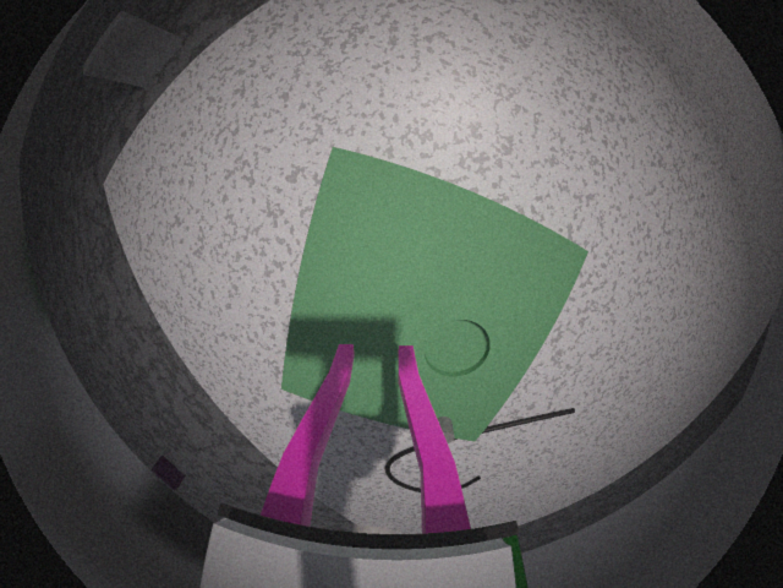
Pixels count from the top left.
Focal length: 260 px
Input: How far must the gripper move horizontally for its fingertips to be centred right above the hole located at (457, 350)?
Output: 2.5 in.
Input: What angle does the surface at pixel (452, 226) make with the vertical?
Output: 90°.
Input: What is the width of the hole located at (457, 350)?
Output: 2.0 in.
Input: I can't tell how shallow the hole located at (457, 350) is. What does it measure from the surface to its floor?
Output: 0.3 in.
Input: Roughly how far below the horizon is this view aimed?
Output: 70°.
